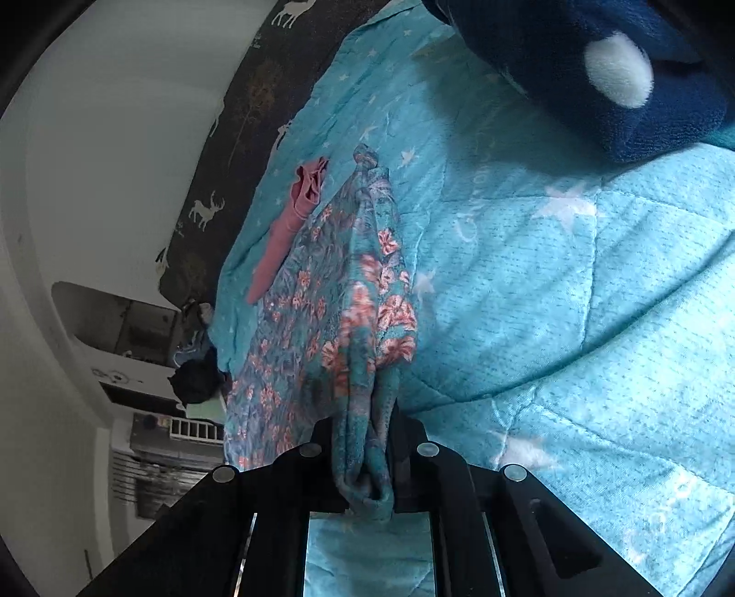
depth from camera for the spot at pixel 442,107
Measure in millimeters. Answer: The spot at pixel 442,107 sits about 170 millimeters away.
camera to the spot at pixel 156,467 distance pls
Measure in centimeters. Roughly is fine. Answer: Close to 290 centimeters.
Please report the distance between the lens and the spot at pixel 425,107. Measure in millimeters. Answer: Somewhere near 187 millimeters.
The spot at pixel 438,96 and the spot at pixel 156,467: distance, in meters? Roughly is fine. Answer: The distance is about 4.80 meters.
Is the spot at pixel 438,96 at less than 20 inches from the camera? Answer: yep
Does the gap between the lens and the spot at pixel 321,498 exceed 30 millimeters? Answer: yep
